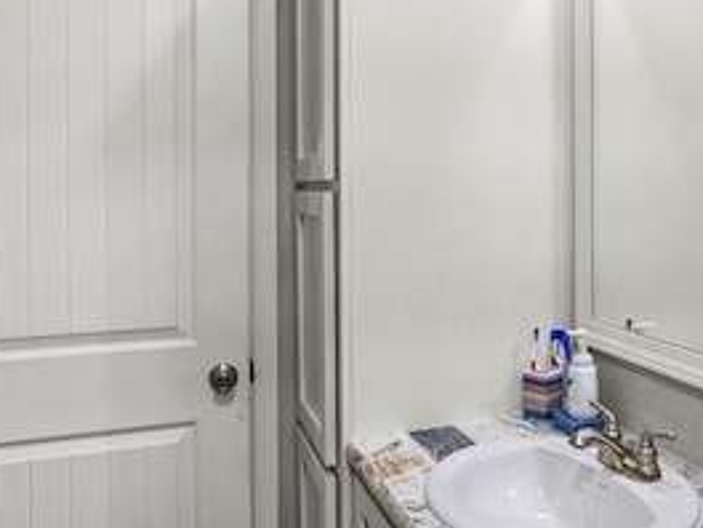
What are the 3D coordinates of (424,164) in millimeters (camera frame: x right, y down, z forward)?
(155, -206, 1670)

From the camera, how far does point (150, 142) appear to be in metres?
2.07

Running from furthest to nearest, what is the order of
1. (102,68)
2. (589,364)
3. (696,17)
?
(102,68) → (589,364) → (696,17)

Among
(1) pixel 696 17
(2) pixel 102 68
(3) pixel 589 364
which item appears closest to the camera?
(1) pixel 696 17

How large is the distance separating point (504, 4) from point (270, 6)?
0.67 metres

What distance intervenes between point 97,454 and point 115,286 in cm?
39

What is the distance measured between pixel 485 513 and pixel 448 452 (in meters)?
0.15

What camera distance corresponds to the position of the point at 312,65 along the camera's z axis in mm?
1905

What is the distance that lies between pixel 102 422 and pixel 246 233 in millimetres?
535

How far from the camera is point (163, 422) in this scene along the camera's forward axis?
2.13 m

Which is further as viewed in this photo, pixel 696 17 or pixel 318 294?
pixel 318 294

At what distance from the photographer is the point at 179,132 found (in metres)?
2.08

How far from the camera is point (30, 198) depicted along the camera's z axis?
79.6 inches

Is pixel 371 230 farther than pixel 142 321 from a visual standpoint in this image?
No

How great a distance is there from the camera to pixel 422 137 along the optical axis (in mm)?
1664

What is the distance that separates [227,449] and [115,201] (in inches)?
25.8

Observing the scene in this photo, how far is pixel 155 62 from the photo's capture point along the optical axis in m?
2.05

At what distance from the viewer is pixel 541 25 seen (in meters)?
1.69

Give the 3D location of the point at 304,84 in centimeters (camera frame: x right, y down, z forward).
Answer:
(-10, -43, 200)

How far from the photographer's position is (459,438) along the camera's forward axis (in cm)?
165

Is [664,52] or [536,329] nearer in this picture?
[664,52]

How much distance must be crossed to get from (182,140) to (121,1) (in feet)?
1.13

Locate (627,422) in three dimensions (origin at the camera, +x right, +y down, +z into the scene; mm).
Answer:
(557, 322, 1594)
